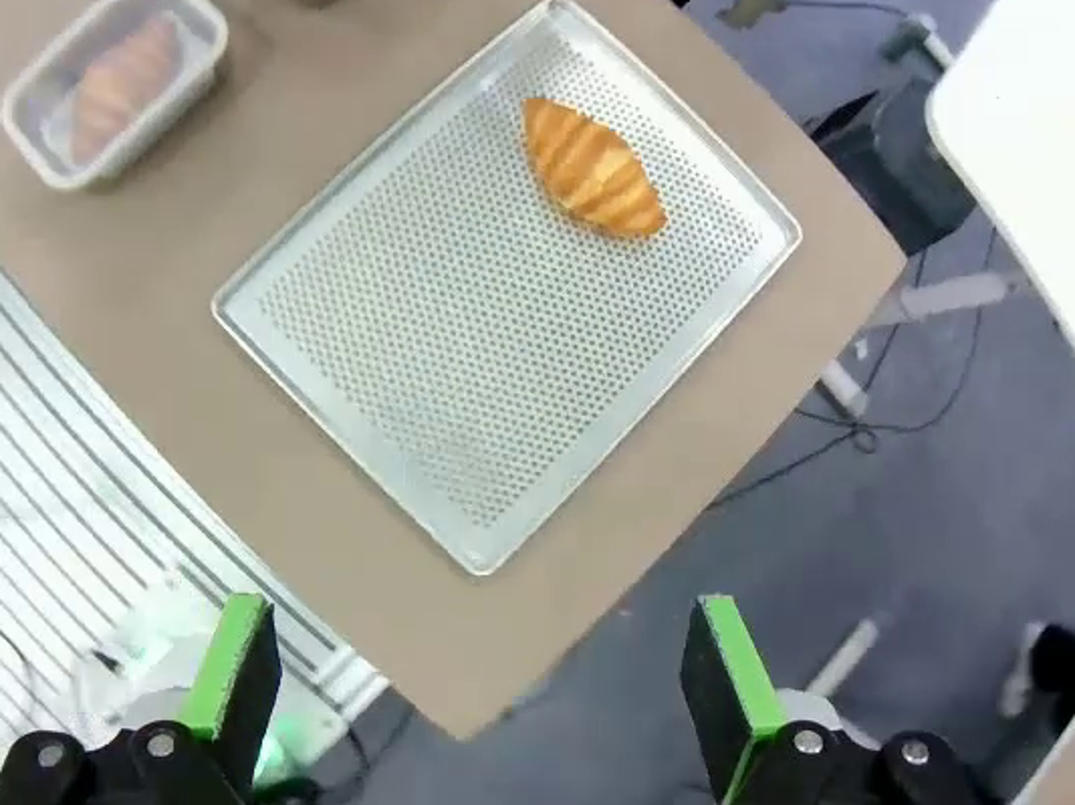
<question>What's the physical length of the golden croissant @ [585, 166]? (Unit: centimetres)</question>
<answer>14.6 centimeters</answer>
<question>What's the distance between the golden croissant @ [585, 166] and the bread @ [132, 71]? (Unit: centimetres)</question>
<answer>38.6 centimeters</answer>
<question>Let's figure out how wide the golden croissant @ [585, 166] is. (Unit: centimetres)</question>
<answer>7.0 centimeters</answer>
